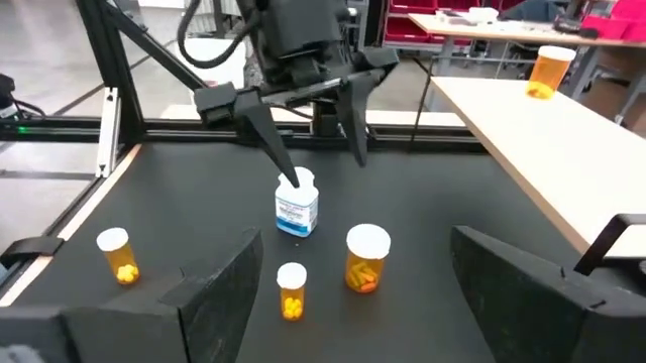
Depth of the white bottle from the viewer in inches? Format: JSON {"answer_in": 15.7}
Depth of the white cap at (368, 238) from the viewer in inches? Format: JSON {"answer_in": 13.6}
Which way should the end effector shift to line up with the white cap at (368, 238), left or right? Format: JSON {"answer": "right"}
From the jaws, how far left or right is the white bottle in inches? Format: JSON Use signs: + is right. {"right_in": -1.8}
